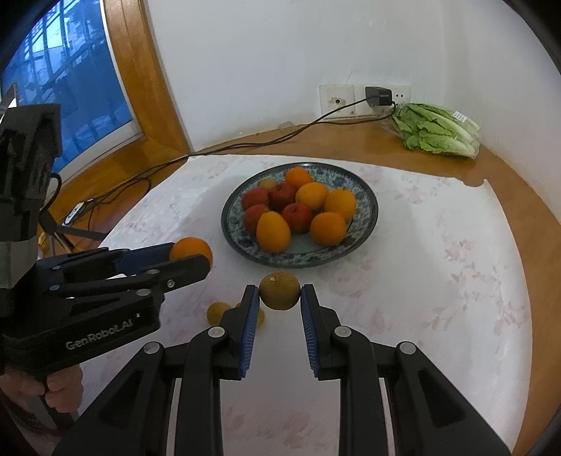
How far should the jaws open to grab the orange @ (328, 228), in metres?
Approx. 0.034 metres
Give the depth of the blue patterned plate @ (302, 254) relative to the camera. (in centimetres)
Approx. 20.4 centimetres
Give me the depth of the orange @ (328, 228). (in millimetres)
Approx. 190 millimetres
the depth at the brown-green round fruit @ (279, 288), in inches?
Approx. 4.5 inches
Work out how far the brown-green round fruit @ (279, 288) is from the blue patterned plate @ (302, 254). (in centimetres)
Approx. 9.2 centimetres
